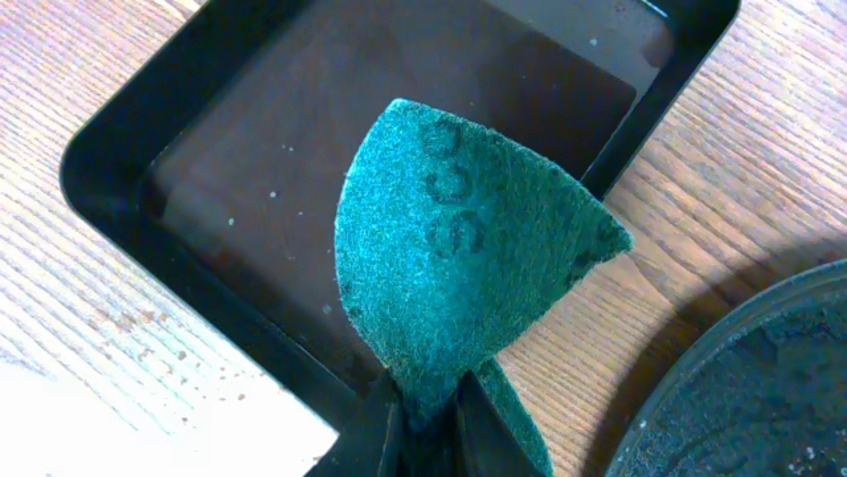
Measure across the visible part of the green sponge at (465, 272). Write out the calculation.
True size ≈ 5.7 cm
Opposite edges: (410, 420), (514, 142)
Size in pixels = √((514 - 410)² + (420 - 142)²) = 297 px
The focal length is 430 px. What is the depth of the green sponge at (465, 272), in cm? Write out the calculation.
Depth = focal length · true size / size in pixels = 430 · 5.7 / 297 = 8.3 cm
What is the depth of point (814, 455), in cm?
20.4
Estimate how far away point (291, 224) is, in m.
0.211
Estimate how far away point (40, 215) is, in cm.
21.1
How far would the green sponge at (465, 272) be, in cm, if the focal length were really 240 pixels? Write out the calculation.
Depth = focal length · true size / size in pixels = 240 · 5.7 / 297 = 4.6 cm
